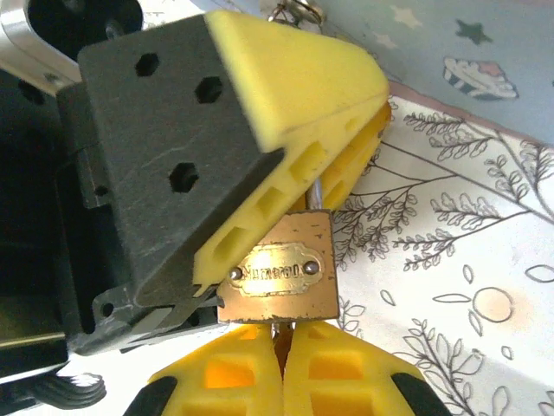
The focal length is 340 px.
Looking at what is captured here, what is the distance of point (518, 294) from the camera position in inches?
3.37

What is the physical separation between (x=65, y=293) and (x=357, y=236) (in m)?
0.084

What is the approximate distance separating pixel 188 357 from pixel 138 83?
0.057 meters

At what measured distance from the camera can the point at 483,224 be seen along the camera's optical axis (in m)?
0.093

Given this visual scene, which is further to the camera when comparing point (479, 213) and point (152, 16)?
point (152, 16)

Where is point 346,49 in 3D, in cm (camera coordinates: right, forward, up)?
(1.5, 7.5, 3.5)

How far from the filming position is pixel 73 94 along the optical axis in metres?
0.081

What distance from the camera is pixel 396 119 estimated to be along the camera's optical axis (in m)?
0.113

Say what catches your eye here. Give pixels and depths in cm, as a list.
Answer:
- floral-patterned table (467, 260): 9.4 cm
- tiny brass padlock (277, 277): 8.1 cm

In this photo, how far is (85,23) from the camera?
4.48 inches

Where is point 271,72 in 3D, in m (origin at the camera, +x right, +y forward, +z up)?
(-0.001, 0.062, 0.025)

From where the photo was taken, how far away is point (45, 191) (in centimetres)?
7.6

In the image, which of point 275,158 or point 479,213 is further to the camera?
point 479,213

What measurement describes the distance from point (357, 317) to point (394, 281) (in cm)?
1.7

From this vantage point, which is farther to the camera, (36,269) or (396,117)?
(396,117)

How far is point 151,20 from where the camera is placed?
0.732 feet

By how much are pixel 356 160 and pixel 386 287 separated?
0.139 ft

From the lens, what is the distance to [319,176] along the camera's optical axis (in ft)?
0.279
